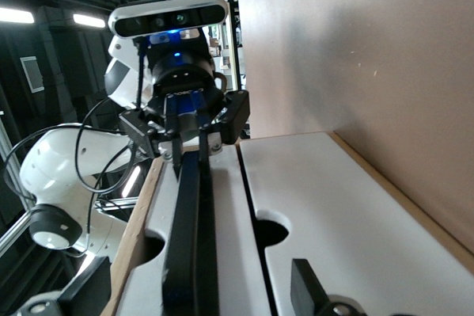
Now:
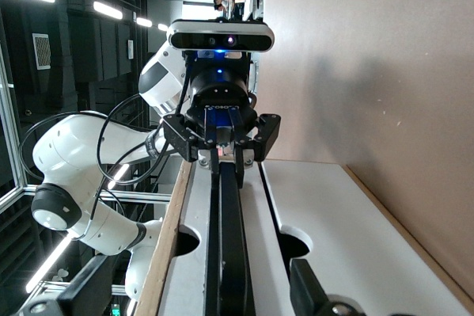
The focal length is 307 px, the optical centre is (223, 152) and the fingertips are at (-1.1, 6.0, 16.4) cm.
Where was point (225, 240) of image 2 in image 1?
[174, 241]
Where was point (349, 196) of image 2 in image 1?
[335, 164]
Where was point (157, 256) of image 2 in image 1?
[114, 269]
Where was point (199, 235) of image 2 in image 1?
[165, 237]
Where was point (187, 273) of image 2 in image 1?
[147, 285]
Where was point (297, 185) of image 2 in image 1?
[279, 163]
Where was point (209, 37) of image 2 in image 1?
[155, 18]
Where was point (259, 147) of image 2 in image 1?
[227, 128]
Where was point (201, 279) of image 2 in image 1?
[160, 291]
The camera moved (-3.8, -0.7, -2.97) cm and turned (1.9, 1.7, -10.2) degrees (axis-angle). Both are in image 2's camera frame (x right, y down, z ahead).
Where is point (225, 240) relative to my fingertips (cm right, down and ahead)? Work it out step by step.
Match in image 1: (174, 241)
Lens distortion: small
With the camera's turn undone = (174, 241) rotated by (-1.9, -1.7, 10.2) degrees = (148, 242)
Parallax in x = 148 - 225 = -77 px
Pixels from centre = 148 - 223 = -75 px
Depth = (focal length * move right - pixels from centre * move ahead) / parallax = (307 * (-3.8) - (-75) * (-2.97)) / (-77) = (-1166.6 - 222.75) / (-77) = -1389.35 / (-77) = 18.0 cm
Right of the camera = (x - centre x) * depth / focal length = (225 - 223) * 18.0 / 307 = 0.1 cm
Down from the camera = (y - centre y) * depth / focal length = (240 - 152) * 18.0 / 307 = 5.2 cm
Offset = (right, down, depth) - fingertips = (0.1, 5.2, 18.0) - (-1.1, 6.0, 16.4) = (1.2, -0.8, 1.6) cm
Between the fingers? no
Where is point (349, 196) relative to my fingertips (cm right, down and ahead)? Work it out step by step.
Match in image 1: (335, 164)
Lens distortion: small
With the camera's turn undone = (335, 164) rotated by (-1.9, -1.7, 10.2) degrees = (320, 193)
Parallax in x = 320 - 349 = -29 px
Pixels from centre = 320 - 223 = 97 px
Depth = (focal length * move right - pixels from centre * move ahead) / parallax = (307 * (-3.8) - 97 * (-2.97)) / (-29) = (-1166.6 - (-288.09)) / (-29) = -878.51 / (-29) = 30.3 cm
Right of the camera = (x - centre x) * depth / focal length = (349 - 223) * 30.3 / 307 = 12.4 cm
Down from the camera = (y - centre y) * depth / focal length = (196 - 152) * 30.3 / 307 = 4.3 cm
Offset = (right, down, depth) - fingertips = (12.4, 4.3, 30.3) - (-1.1, 6.0, 16.4) = (13.5, -1.7, 13.9) cm
Between the fingers? no
